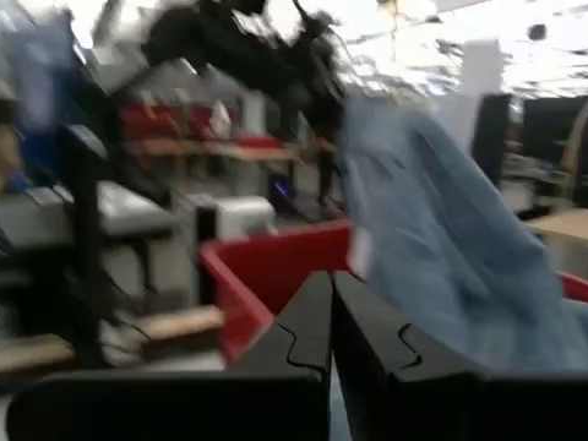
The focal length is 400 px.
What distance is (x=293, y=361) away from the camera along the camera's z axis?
6.0cm

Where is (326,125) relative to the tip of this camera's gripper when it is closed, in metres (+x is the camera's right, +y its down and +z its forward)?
(0.028, -0.130, 0.357)

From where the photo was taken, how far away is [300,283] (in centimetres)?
71.6

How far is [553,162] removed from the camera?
2.826 meters

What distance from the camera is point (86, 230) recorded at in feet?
2.046

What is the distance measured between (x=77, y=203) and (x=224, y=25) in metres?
0.364

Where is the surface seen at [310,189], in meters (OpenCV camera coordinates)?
(0.166, -0.319, 4.087)

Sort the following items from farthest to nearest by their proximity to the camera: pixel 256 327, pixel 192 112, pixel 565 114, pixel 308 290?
pixel 192 112 > pixel 565 114 > pixel 256 327 > pixel 308 290

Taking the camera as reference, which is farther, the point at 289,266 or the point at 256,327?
the point at 289,266

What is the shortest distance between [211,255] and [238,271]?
3.16 inches

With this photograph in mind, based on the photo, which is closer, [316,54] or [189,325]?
[316,54]

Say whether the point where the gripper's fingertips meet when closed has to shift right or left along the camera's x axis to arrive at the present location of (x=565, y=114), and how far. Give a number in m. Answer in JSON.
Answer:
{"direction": "right", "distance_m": 1.877}

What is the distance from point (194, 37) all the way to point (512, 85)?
11.998 ft

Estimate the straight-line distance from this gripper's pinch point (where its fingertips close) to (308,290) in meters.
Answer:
0.020

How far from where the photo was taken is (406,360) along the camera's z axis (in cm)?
6.1

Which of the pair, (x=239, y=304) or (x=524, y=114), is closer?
(x=239, y=304)

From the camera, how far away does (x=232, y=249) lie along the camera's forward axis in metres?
0.650

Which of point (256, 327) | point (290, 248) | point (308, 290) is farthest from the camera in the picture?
point (290, 248)

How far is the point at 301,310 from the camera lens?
0.079 m

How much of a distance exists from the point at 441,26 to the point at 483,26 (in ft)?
1.176

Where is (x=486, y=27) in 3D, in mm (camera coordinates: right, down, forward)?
(1673, -1675, 3439)

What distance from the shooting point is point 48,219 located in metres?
1.035

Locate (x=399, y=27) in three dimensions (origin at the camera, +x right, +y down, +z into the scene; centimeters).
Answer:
(102.1, -186.3, 382.8)

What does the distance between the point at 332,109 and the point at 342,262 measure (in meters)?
0.361

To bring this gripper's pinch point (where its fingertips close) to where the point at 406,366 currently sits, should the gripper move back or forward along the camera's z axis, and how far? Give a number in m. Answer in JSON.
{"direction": "back", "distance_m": 0.050}

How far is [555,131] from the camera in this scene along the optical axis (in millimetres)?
2798

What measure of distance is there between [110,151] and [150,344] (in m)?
0.366
